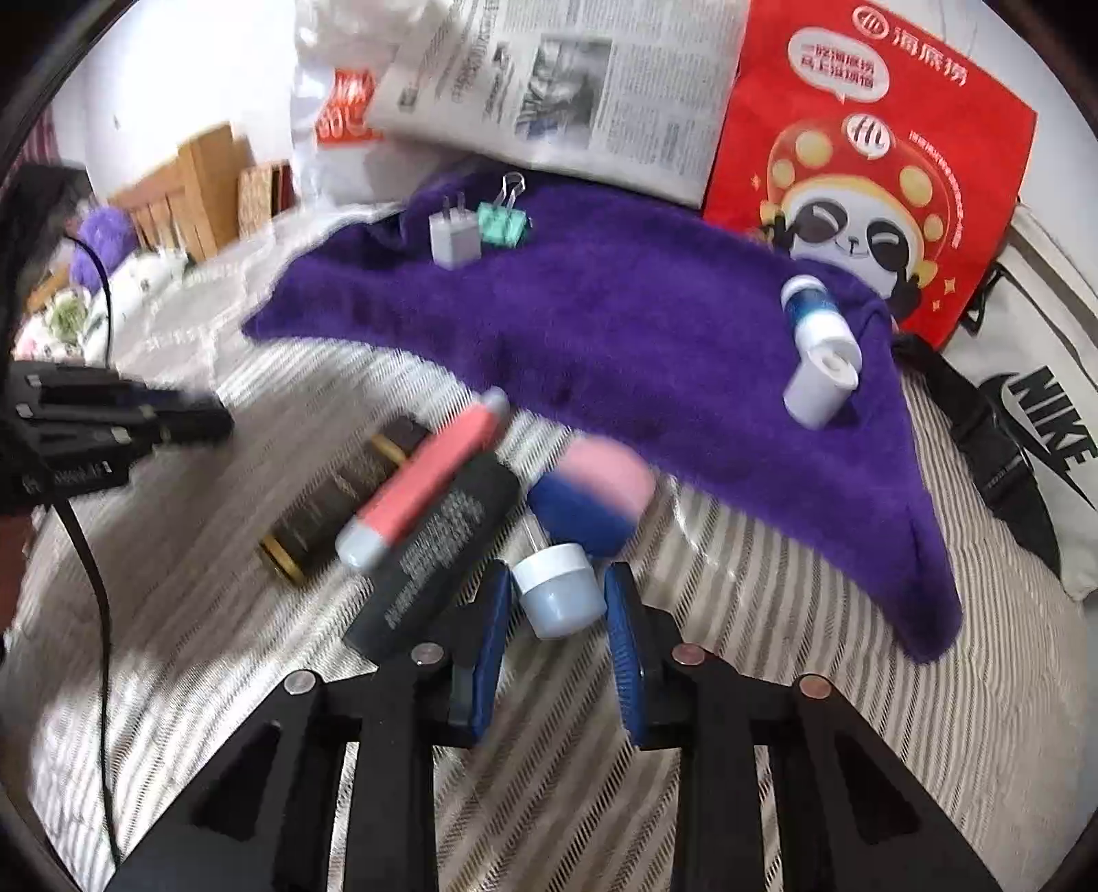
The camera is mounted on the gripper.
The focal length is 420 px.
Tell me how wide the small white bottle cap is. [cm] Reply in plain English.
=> Roughly 2.2 centimetres.
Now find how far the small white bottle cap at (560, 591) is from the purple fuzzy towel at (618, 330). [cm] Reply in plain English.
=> It comes to 14.8 centimetres.
